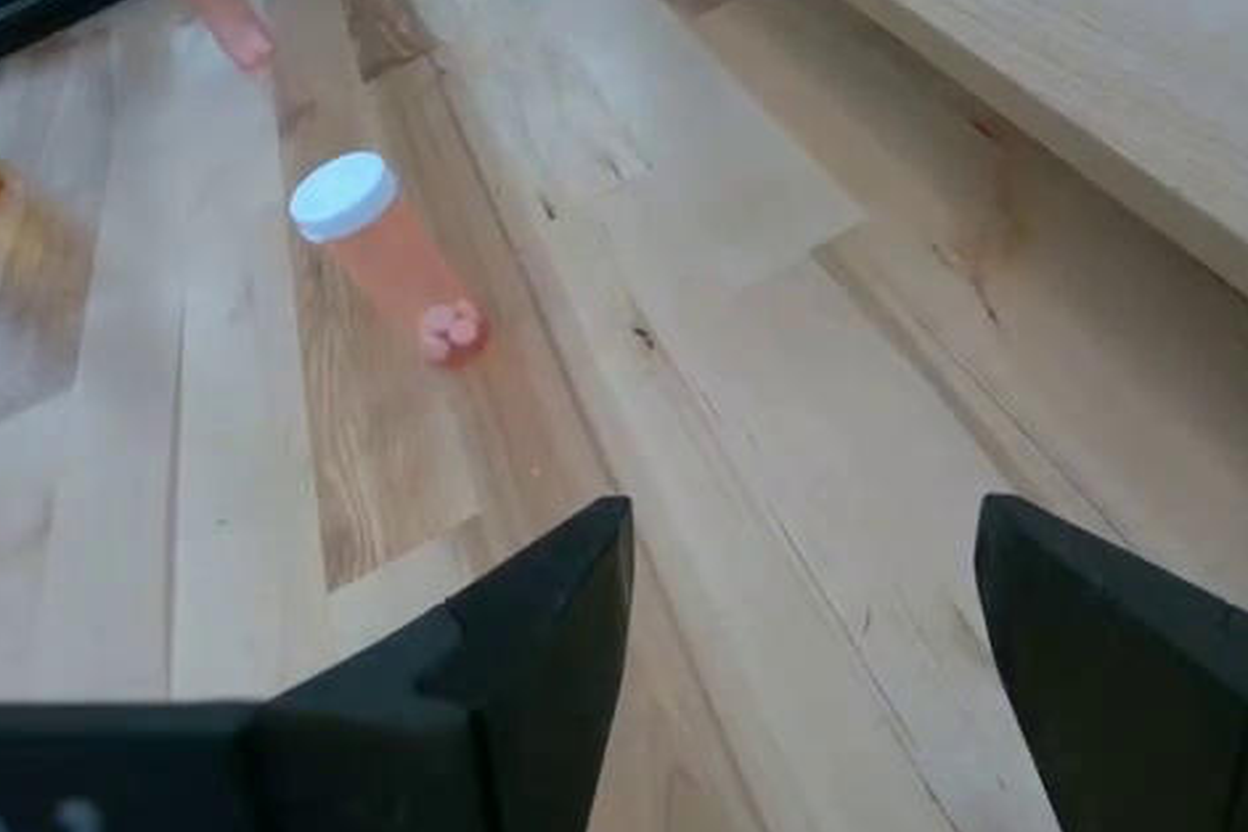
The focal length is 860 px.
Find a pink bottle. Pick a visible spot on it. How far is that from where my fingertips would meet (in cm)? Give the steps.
Where the fingertips would meet: at (816, 529), depth ≈ 10.9 cm
Pink bottle: at (353, 213), depth ≈ 21.5 cm
Forward = object depth − fingertip depth = 21.5 − 10.9 = 10.6 cm
Right of the fingertips ≈ -10.6 cm
Down from the fingertips ≈ -6.1 cm
Distance = √(forward² + right² + down²) = √(10.6² + (-10.6)² + (-6.1)²) = 16.2 cm
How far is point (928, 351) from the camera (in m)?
0.21
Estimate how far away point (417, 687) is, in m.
0.06
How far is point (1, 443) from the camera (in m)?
0.30
